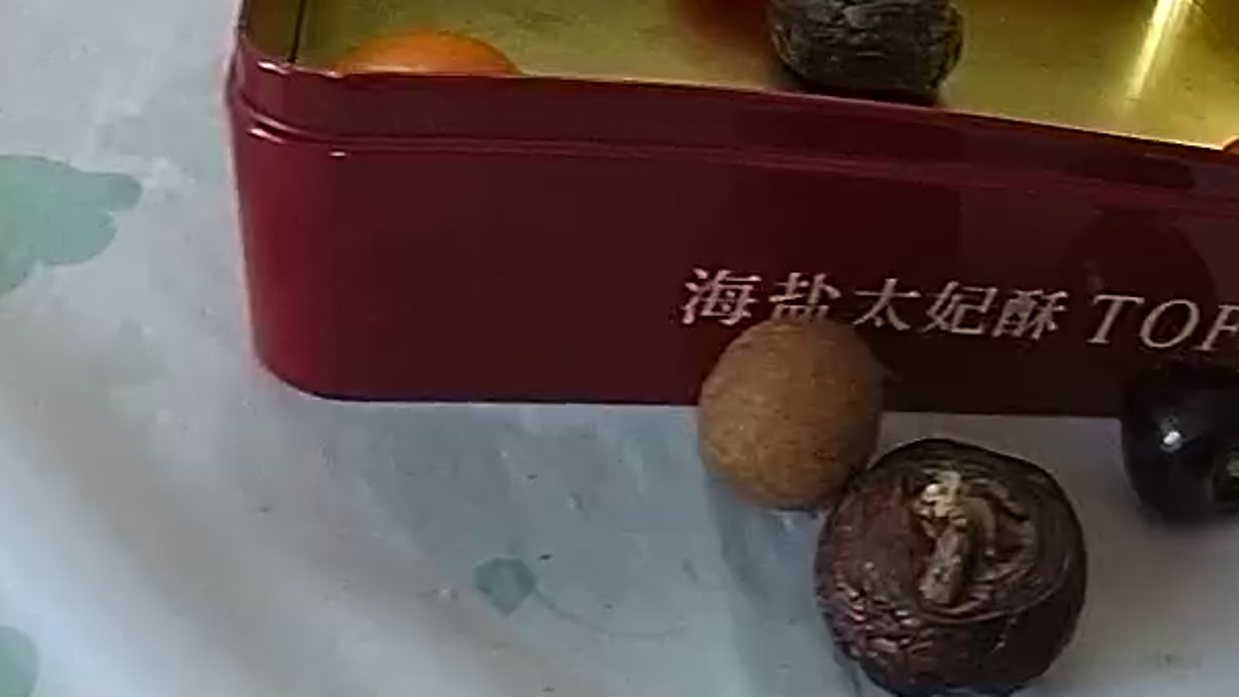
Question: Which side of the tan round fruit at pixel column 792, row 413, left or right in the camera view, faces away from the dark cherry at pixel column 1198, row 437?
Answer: Left

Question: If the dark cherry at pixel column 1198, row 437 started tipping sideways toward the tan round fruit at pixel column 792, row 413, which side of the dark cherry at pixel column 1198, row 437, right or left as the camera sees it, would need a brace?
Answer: Left

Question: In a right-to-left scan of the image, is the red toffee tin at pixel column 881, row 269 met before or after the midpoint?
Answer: Before

